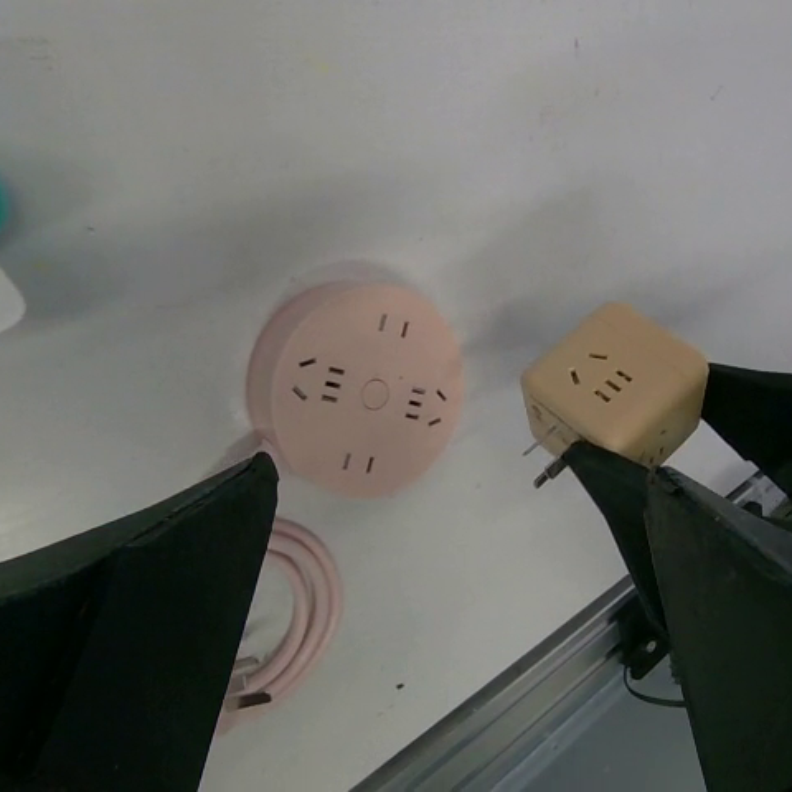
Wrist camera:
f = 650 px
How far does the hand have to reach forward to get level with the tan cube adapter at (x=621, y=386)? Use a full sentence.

In the gripper's forward direction, the gap from the tips to the tan cube adapter at (x=621, y=386) measures 3 in.

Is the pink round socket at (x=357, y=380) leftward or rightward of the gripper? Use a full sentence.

With respect to the fingers, the pink round socket at (x=357, y=380) is located on the left.

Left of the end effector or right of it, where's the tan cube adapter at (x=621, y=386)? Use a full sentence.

To line up with the tan cube adapter at (x=621, y=386), the gripper must shift right.

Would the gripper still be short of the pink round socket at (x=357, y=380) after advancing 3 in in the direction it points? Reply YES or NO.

YES

